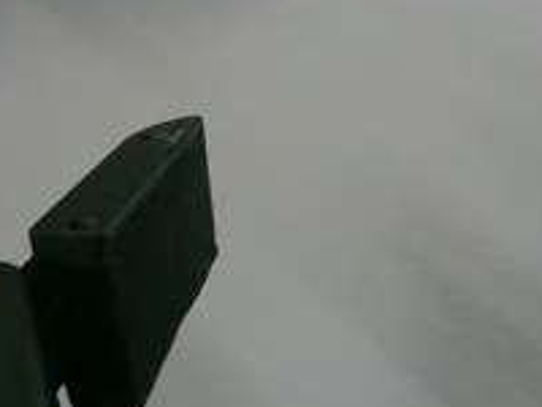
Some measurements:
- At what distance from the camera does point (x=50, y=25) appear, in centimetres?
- It's roughly 28.0 centimetres from the lens.
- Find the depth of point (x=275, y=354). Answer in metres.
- About 0.165 metres.
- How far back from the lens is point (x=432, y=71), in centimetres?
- It's about 19.7 centimetres away.
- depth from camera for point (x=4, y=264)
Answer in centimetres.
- Somewhere near 7.9 centimetres.
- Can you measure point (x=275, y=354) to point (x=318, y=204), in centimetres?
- It comes to 4.7 centimetres.
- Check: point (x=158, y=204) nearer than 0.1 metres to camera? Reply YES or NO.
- YES.
